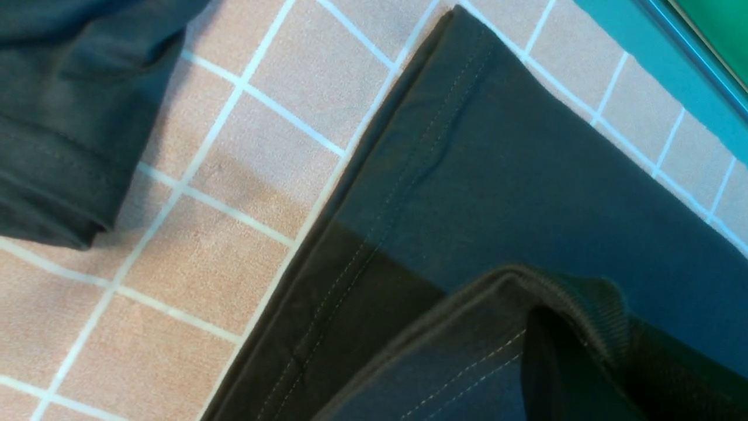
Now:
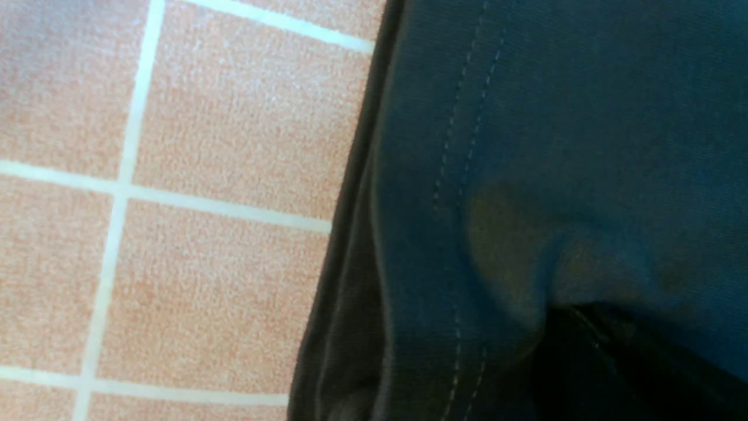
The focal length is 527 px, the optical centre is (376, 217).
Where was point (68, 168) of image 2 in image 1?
[19, 378]
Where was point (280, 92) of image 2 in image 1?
[165, 353]
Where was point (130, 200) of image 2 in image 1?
[50, 402]
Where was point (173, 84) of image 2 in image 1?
[101, 340]
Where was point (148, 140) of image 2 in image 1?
[74, 369]
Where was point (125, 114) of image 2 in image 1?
[66, 353]
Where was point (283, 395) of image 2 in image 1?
out of view
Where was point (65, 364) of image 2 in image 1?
out of view
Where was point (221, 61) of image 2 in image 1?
[135, 331]
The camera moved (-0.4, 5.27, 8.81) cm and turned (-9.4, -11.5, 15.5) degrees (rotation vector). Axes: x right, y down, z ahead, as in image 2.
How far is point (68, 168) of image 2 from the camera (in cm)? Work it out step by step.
In image 1: (19, 378)
Lens distortion: small
Without the rotation = (19, 378) rotated by (9.4, 11.5, -15.5) degrees = (203, 341)
Disparity in y = 341 − 168 = 173 px
Pixels from centre = 341 − 217 = 124 px
Depth = (focal length × move down − pixels from centre × move ahead) ÷ disparity = (527 × 5.27 − 124 × 8.81) ÷ 173 = (2777.29 − 1092.44) ÷ 173 = 1684.85 ÷ 173 = 9.7 cm
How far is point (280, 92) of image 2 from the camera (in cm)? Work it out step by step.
In image 1: (165, 353)
Lens distortion: small
Without the rotation = (165, 353) rotated by (9.4, 11.5, -15.5) degrees = (312, 293)
Disparity in y = 293 − 92 = 201 px
Pixels from centre = 293 − 217 = 76 px
Depth = (focal length × move down − pixels from centre × move ahead) ÷ disparity = (527 × 5.27 − 76 × 8.81) ÷ 201 = (2777.29 − 669.56) ÷ 201 = 2107.73 ÷ 201 = 10.5 cm
